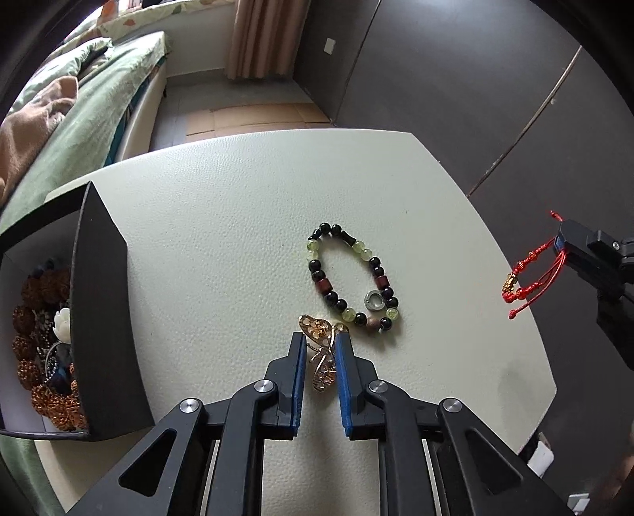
How far from the white table at column 221, row 246 is the gold butterfly brooch at column 319, row 357, in millimetres?

87 mm

How far from the spot at column 259, row 446 is the spot at column 201, row 224, in millimetres?

134 mm

How far from the spot at column 286, row 103 is the spot at column 373, row 425, in millimetres?

1390 mm

How far from the spot at column 321, row 137 is the spot at column 247, row 150, in millimetres?

77 mm

What's the depth to the white table at column 221, row 246, in millimetres?

140 mm

What's the distance from my viewpoint to the gold butterfly brooch at column 319, row 357, in millimetres?

122 mm

I want the one farther from the camera, the spot at column 321, row 137 or the spot at column 259, row 446.

the spot at column 321, row 137

